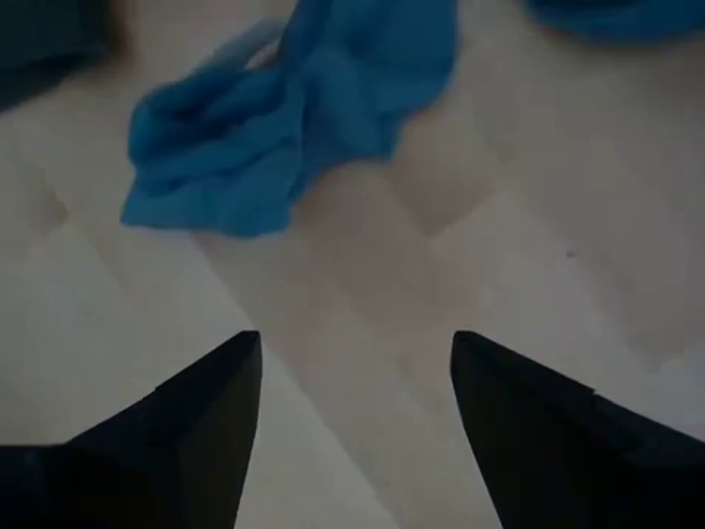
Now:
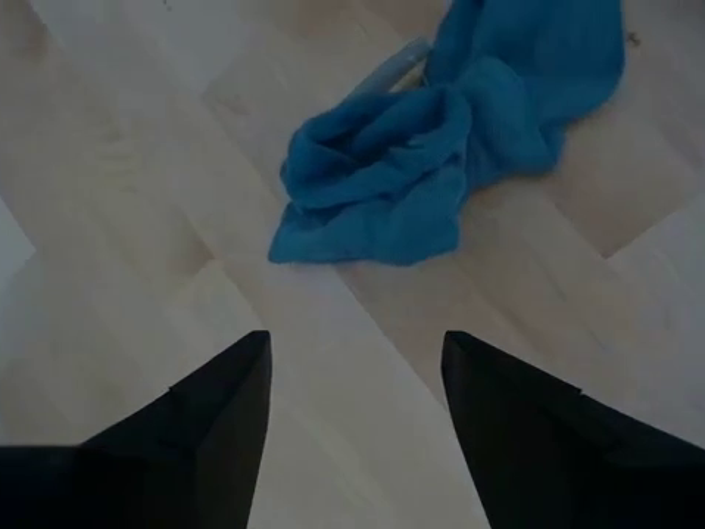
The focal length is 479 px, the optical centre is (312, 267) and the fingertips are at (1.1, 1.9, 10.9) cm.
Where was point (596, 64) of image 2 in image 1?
[430, 62]
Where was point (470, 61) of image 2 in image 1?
[317, 46]
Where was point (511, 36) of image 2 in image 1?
[357, 26]
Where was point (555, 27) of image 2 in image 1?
[395, 24]
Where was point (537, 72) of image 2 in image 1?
[377, 65]
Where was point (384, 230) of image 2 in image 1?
[224, 204]
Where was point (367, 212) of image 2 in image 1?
[207, 186]
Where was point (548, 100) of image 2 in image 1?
[384, 93]
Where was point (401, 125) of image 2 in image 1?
[246, 104]
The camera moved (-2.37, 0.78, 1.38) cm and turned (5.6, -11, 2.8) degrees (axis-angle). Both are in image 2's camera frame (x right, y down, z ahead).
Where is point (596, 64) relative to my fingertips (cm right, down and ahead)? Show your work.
Same point in image 1: (430, 62)
Lens distortion: small
Without the rotation = (430, 62) rotated by (-5.6, 11, -2.8) degrees = (517, 96)
Disparity in x = 517 - 596 = -79 px
Pixels from centre = 517 - 312 = 205 px
Depth = (focal length × move right - pixels from centre × move ahead) / disparity = (479 × (-2.37) - 205 × 1.38) / (-79) = (-1135.23 - 282.9) / (-79) = -1418.13 / (-79) = 18.0 cm
Right of the camera = (x - centre x) × depth / focal length = (596 - 312) × 18.0 / 479 = 10.7 cm
Down from the camera = (y - centre y) × depth / focal length = (64 - 267) × 18.0 / 479 = -7.6 cm
Offset = (right, down, depth) - fingertips = (10.7, -7.6, 18.0) - (1.1, 1.9, 10.9) = (9.6, -9.5, 7.1) cm
Is that point where the fingertips would close? no
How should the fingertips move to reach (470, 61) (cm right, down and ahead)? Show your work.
Same point in image 1: (317, 46)
Lens distortion: small
Without the rotation = (317, 46) rotated by (-5.6, 11, -2.8) degrees = (399, 95)
Disparity in x = 399 - 470 = -71 px
Pixels from centre = 399 - 312 = 87 px
Depth = (focal length × move right - pixels from centre × move ahead) / disparity = (479 × (-2.37) - 87 × 1.38) / (-71) = (-1135.23 - 120.06) / (-71) = -1255.29 / (-71) = 17.7 cm
Right of the camera = (x - centre x) × depth / focal length = (470 - 312) × 17.7 / 479 = 5.8 cm
Down from the camera = (y - centre y) × depth / focal length = (61 - 267) × 17.7 / 479 = -7.6 cm
Offset = (right, down, depth) - fingertips = (5.8, -7.6, 17.7) - (1.1, 1.9, 10.9) = (4.7, -9.5, 6.8) cm
Is that point where the fingertips would close? no
